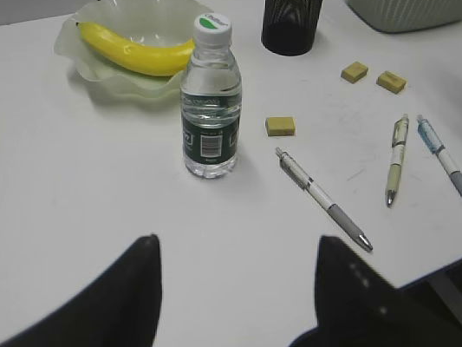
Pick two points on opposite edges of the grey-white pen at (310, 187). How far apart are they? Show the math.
Actual span ≈ 14.5 cm
Edges: (275, 151), (371, 250)
Span in the image = √((371 - 275)² + (250 - 151)²) = 138 px
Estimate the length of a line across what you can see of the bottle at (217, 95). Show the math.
Actual span ≈ 5.4 cm
Edges: (181, 95), (241, 95)
Span in the image = 241 - 181 = 60 px
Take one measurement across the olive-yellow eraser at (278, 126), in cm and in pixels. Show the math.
Actual span ≈ 3.4 cm
Edges: (266, 126), (295, 126)
Span in the image = 295 - 266 = 29 px
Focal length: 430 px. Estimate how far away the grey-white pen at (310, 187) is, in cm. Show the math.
Distance from the camera = focal length · actual span / span in the image = 430 · 14.5 / 138 = 45.2 cm
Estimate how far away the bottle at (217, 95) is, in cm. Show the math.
Distance from the camera = focal length · actual span / span in the image = 430 · 5.4 / 60 = 38.7 cm
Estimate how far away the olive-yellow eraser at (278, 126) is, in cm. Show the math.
Distance from the camera = focal length · actual span / span in the image = 430 · 3.4 / 29 = 50.4 cm
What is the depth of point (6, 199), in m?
0.425
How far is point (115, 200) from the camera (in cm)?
42.8
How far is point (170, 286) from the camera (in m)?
0.369
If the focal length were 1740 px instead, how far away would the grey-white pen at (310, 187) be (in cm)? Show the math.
Distance from the camera = focal length · actual span / span in the image = 1740 · 14.5 / 138 = 182.8 cm
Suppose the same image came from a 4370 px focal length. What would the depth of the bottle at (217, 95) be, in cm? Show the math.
Distance from the camera = focal length · actual span / span in the image = 4370 · 5.4 / 60 = 393.3 cm
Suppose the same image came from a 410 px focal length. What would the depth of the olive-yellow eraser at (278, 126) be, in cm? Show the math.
Distance from the camera = focal length · actual span / span in the image = 410 · 3.4 / 29 = 48.1 cm
